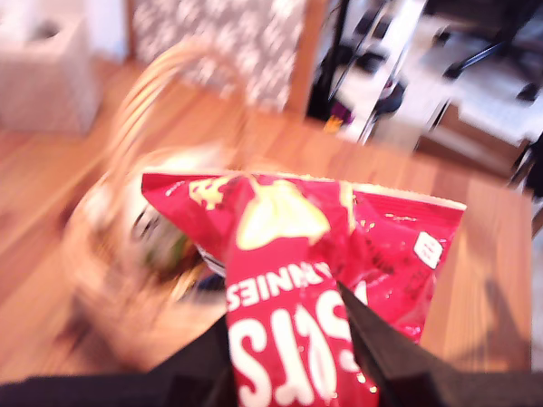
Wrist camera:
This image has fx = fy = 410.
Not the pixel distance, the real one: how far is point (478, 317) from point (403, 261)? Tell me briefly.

35.8 centimetres

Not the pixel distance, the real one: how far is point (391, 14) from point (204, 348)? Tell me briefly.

213.9 centimetres

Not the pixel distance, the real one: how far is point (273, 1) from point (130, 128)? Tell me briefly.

43.9 centimetres

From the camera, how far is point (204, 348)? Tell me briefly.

Looks like 9.0 centimetres.

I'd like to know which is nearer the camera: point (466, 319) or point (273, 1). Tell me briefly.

Point (466, 319) is nearer.

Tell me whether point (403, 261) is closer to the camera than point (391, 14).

Yep

